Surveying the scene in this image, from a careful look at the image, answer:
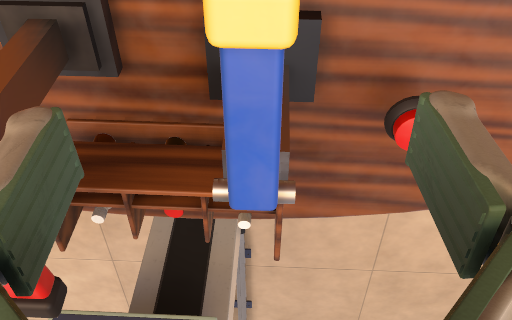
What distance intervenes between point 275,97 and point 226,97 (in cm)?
3.5

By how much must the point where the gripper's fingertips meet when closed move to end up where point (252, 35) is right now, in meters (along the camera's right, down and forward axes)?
(0.002, -0.070, 0.161)

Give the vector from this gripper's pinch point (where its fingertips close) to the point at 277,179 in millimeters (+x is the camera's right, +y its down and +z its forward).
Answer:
(22, 24, 262)

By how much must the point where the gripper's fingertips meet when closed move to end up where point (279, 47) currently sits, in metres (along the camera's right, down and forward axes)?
(0.019, -0.065, 0.168)

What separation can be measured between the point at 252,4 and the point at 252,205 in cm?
18.9

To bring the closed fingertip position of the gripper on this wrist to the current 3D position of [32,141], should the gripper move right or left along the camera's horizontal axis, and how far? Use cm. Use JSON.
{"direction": "left", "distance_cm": 5.1}

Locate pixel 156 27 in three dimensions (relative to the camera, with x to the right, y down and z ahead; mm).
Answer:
(-116, -155, 555)

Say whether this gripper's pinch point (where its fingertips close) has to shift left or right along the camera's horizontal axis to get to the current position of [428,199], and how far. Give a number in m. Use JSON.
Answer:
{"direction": "right", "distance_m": 0.049}

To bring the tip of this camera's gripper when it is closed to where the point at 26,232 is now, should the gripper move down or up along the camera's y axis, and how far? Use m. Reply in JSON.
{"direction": "down", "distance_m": 0.024}

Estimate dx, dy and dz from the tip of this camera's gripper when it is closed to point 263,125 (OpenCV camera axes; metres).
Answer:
(0.009, -0.018, 0.219)

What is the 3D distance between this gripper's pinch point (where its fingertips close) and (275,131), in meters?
0.225

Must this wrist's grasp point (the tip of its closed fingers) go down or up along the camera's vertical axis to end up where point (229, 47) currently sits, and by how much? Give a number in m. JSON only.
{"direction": "up", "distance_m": 0.065}

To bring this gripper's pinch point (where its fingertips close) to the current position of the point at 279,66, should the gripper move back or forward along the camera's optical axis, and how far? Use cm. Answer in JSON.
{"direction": "forward", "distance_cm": 18.5}

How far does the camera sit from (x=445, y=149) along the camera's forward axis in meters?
0.112

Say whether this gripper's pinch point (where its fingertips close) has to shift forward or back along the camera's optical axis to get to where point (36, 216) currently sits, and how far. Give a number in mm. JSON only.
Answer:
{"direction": "back", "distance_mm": 23}

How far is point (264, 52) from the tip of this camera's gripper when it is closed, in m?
0.188

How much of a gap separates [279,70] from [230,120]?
0.184 ft

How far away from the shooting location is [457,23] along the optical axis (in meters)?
0.534

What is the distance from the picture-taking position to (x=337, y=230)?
6.712 ft

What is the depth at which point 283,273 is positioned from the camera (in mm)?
2286
